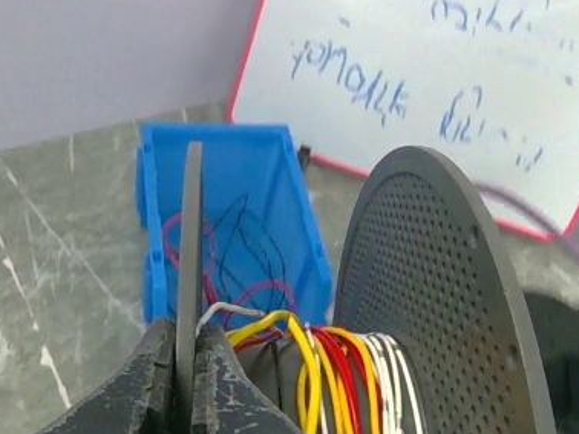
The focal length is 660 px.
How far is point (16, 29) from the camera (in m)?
0.682
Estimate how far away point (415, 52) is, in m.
0.730
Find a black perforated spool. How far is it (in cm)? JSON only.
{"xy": [431, 292], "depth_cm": 17.1}
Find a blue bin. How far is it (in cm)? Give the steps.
Location: (264, 249)
Endpoints: (233, 302), (235, 124)
Span in the image = sqrt((235 - 233)**2 + (302 - 124)**2) = 178 px
Actual span ~ 18.0 cm
Distance = focal length * actual span / span in the image = 660 * 18.0 / 178 = 66.7 cm
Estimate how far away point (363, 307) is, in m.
0.217
